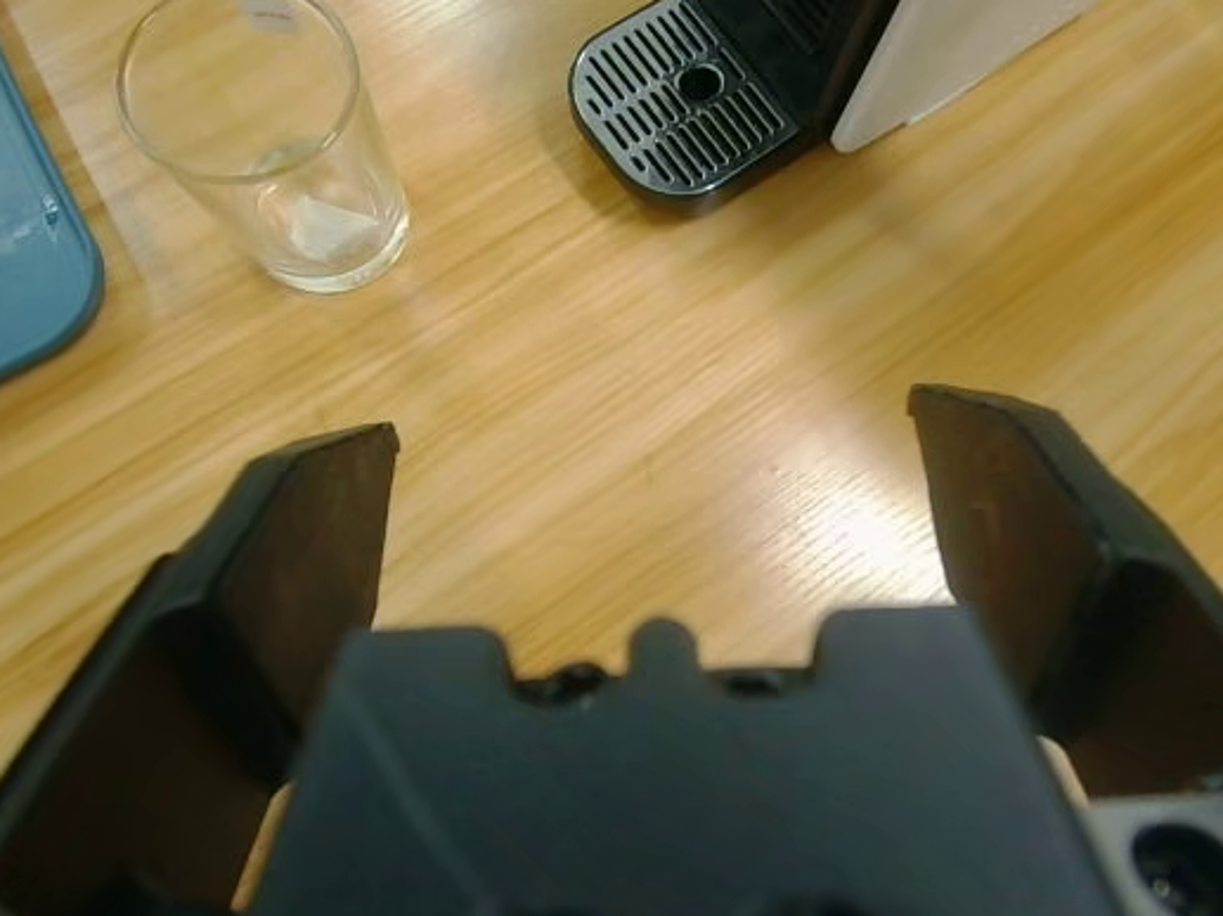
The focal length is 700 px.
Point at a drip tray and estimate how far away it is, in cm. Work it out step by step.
Pixel: (670, 107)
Edge pixels: (610, 27), (737, 186)
Size in the image = √((737 - 610)² + (186 - 27)²) = 203 px
Real size ≈ 8.6 cm
Depth = focal length × real size / size in the image = 700 × 8.6 / 203 = 29.7 cm
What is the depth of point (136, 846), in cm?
6.6
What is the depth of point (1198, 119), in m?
0.35
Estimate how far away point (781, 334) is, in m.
0.30
